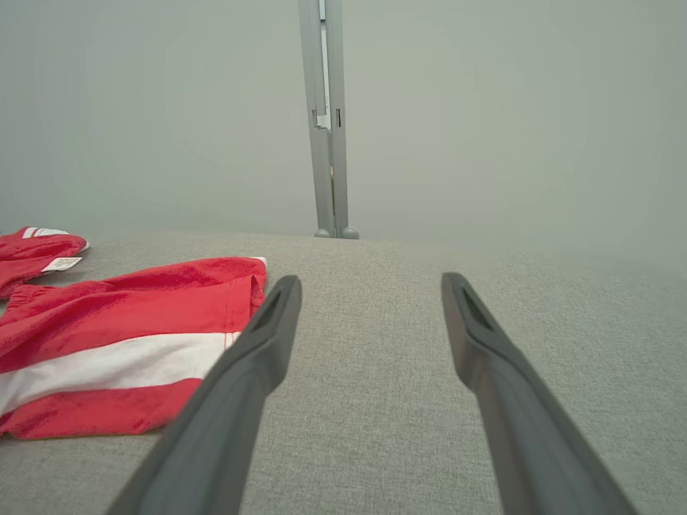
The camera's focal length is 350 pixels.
For the log: distance between pixel [87, 48] and pixel [207, 349] in inches? Format: JSON
Answer: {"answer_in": 32.6}
How far are pixel [399, 220] and pixel [110, 284] from each other in inches? Format: JSON
Answer: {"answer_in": 23.4}
What distance is pixel [328, 393] from the camera at in inches? Format: JSON
Answer: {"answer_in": 9.8}
Work out how far pixel [110, 284] is from the camera's viewpoint. Report lengths in inches. Format: JSON
Answer: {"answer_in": 12.2}
How far does the camera sit from pixel [207, 349] in inches? Format: JSON
Answer: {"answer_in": 9.8}
